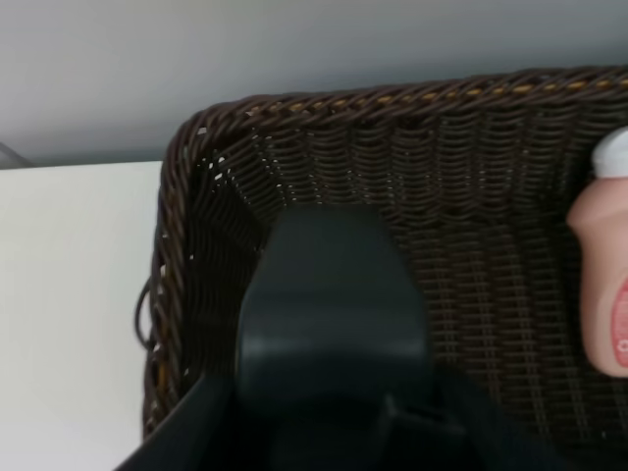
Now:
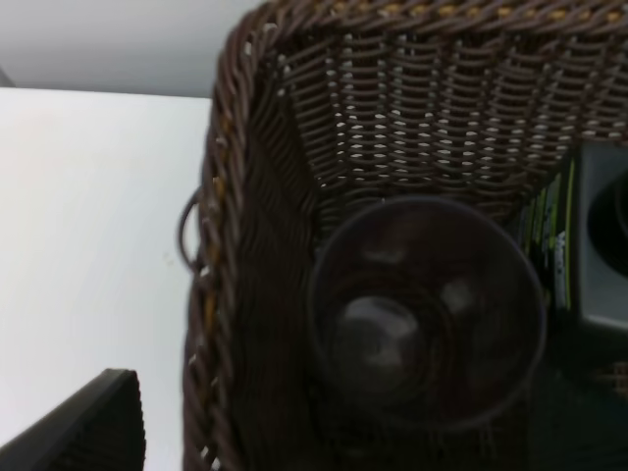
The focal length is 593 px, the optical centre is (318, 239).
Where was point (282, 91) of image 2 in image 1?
[220, 175]
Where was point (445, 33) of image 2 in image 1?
[342, 122]
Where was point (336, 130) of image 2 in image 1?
[276, 189]
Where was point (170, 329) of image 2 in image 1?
hidden
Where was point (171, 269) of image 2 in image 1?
hidden
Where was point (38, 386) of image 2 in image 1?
[62, 415]
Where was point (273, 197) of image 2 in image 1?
[222, 259]
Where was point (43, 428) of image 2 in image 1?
on the gripper
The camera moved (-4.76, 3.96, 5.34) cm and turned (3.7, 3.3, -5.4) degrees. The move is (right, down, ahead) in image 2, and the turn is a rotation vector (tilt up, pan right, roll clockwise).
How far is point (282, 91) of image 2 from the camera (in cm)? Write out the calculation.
In image 1: (220, 175)
Lens distortion: small
With the camera's turn undone = (220, 175) rotated by (-3.7, -3.3, 5.4) degrees = (190, 202)
Parallax in y = 202 - 91 = 111 px
Pixels from centre = 202 - 239 = -37 px
Depth = (focal length * move down - pixels from centre * move ahead) / parallax = (593 * 3.96 - (-37) * 5.34) / 111 = (2348.28 - (-197.58)) / 111 = 2545.86 / 111 = 22.9 cm
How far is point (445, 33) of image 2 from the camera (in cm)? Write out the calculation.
In image 1: (342, 122)
Lens distortion: small
With the camera's turn undone = (342, 122) rotated by (-3.7, -3.3, 5.4) degrees = (317, 163)
Parallax in y = 163 - 33 = 130 px
Pixels from centre = 163 - 239 = -76 px
Depth = (focal length * move down - pixels from centre * move ahead) / parallax = (593 * 3.96 - (-76) * 5.34) / 130 = (2348.28 - (-405.84)) / 130 = 2754.12 / 130 = 21.2 cm
